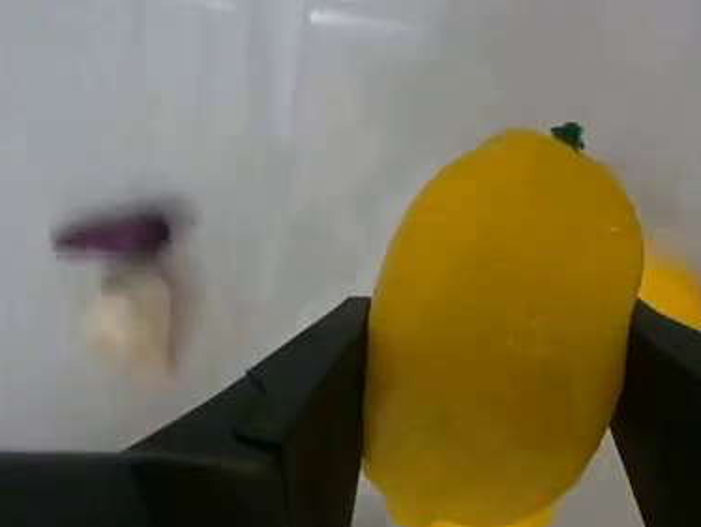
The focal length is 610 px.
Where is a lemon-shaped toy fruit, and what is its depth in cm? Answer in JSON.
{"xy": [505, 291], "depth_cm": 8.6}
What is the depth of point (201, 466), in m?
0.04
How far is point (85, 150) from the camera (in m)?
0.28
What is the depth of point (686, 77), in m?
0.25
